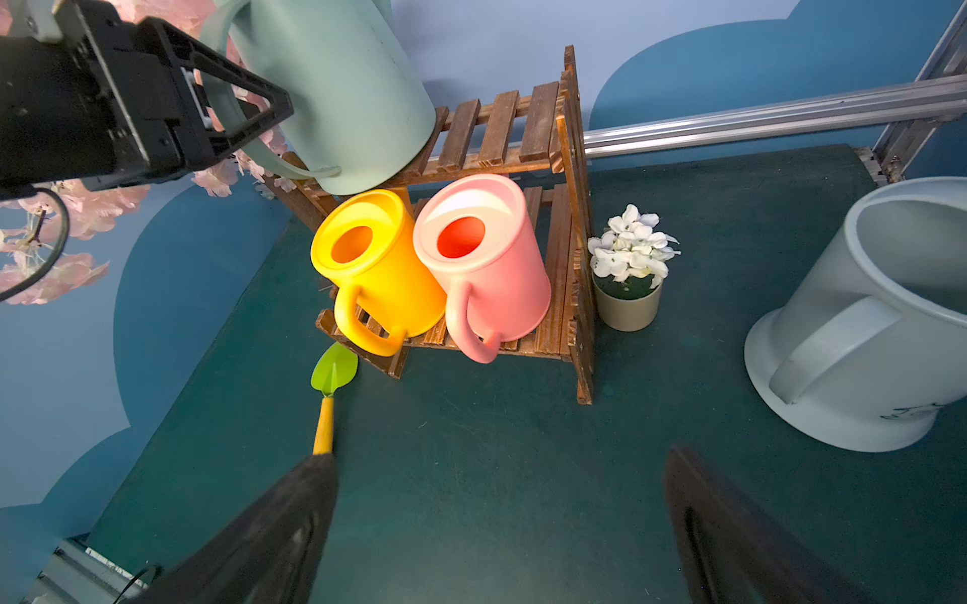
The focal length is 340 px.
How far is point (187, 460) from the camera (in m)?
0.58
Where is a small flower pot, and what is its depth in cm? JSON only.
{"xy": [629, 315], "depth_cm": 42.6}
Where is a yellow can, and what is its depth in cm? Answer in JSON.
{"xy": [401, 282], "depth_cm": 31.3}
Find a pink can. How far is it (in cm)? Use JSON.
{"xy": [495, 282], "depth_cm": 25.9}
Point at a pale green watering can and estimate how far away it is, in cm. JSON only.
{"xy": [324, 49], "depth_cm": 25.2}
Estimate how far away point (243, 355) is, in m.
0.67
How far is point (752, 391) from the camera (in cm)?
37.8
